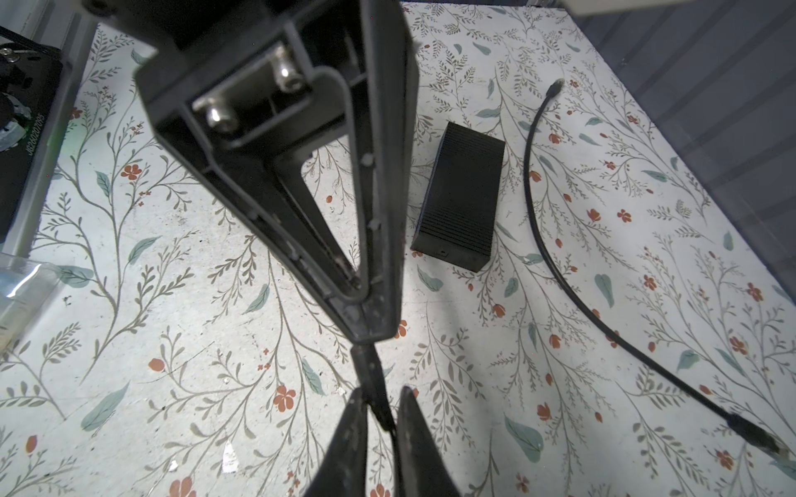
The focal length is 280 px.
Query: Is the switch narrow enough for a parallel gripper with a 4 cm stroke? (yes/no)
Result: No
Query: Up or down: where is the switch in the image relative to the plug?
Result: up
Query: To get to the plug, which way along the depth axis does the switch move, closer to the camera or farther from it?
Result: closer
